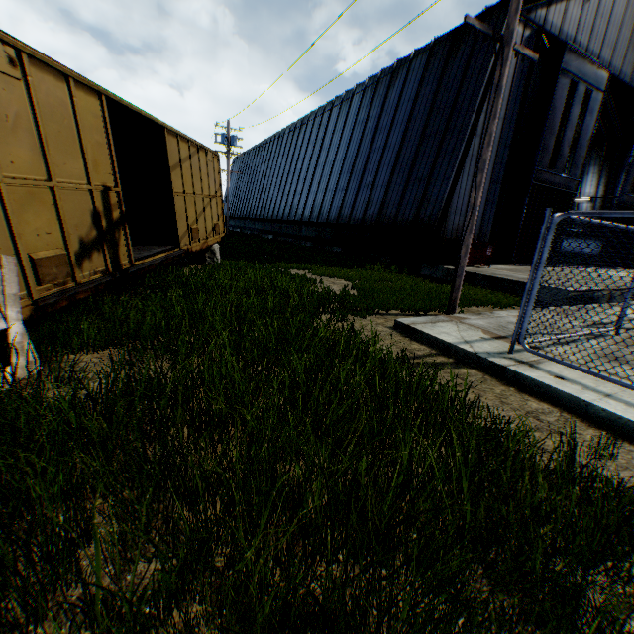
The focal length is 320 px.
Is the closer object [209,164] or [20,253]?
[20,253]

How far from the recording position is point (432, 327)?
6.19 metres

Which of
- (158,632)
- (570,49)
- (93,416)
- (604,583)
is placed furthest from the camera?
(570,49)

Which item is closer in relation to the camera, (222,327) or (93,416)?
(93,416)

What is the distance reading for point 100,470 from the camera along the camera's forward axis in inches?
78.9

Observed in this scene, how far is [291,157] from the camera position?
3072 cm

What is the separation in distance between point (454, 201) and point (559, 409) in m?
13.2

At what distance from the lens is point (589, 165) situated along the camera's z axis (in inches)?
1172

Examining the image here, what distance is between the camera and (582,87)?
16500 mm

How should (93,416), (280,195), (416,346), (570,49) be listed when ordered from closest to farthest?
(93,416) → (416,346) → (570,49) → (280,195)

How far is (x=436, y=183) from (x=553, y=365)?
482 inches

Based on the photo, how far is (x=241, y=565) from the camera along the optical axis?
4.89 feet

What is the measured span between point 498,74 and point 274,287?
21.0ft

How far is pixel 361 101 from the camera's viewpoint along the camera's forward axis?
21453mm

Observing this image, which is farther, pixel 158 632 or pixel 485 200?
pixel 485 200

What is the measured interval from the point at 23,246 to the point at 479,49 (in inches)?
717

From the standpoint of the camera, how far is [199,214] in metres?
10.8

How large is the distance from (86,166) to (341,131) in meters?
21.5

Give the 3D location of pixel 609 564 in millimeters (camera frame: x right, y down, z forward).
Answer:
(1725, 1457, 1868)

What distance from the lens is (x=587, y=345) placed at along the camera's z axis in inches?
233

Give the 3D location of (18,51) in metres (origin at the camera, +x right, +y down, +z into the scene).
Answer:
(-3.82, -3.40, 4.05)

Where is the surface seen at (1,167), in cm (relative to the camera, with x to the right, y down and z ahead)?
(-378, -178, 379)

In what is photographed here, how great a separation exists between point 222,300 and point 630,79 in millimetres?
27261
